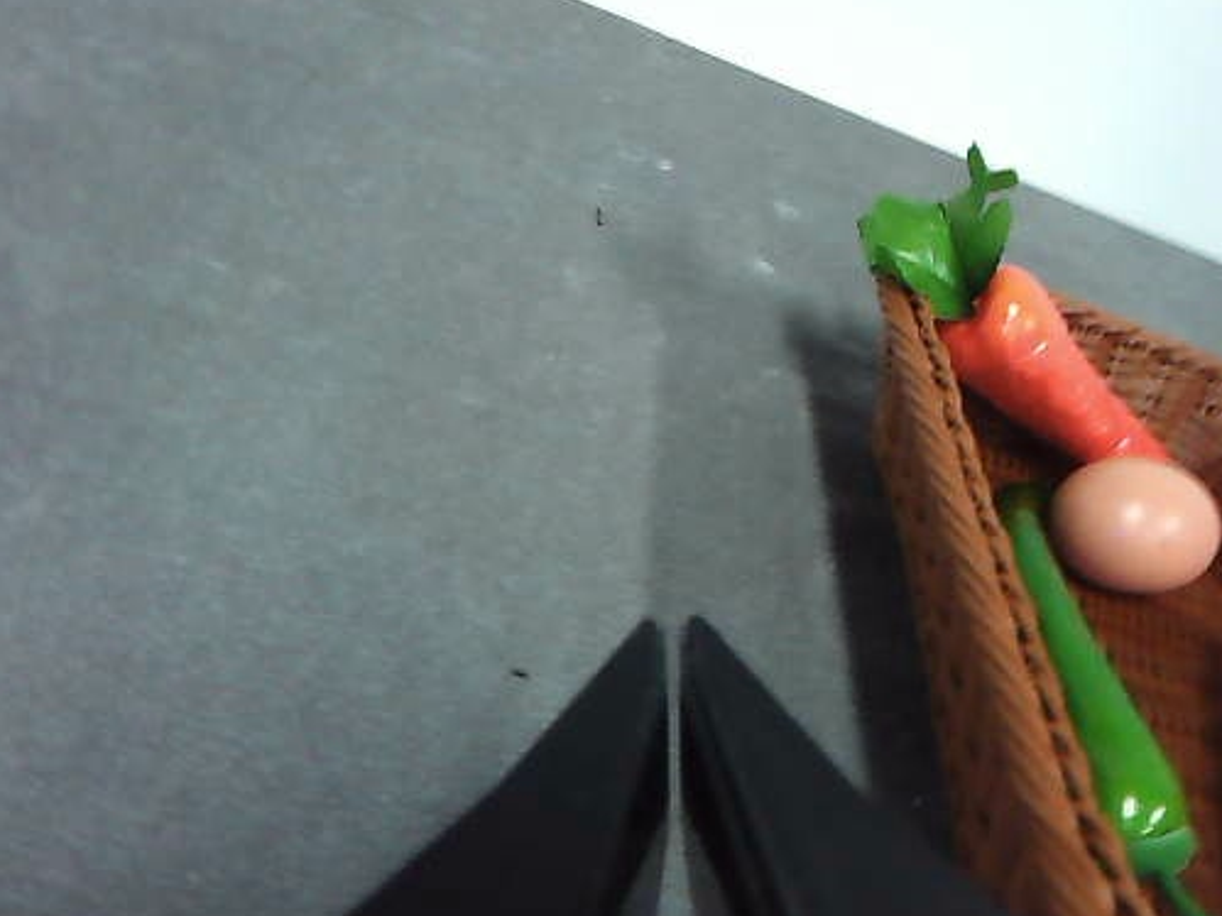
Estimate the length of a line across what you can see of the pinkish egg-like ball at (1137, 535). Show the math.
Physical size ≈ 4.4 cm
Opposite edges: (1137, 459), (1137, 593)
Size in the image = 593 - 459 = 134 px
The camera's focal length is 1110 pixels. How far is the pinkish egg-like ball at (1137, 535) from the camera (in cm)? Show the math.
Distance = focal length · physical size / size in the image = 1110 · 4.4 / 134 = 36.4 cm
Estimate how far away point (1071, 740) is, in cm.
22.8
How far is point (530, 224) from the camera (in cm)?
46.3
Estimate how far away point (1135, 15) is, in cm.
73.7
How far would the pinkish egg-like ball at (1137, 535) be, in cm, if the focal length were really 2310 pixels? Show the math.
Distance = focal length · physical size / size in the image = 2310 · 4.4 / 134 = 75.9 cm
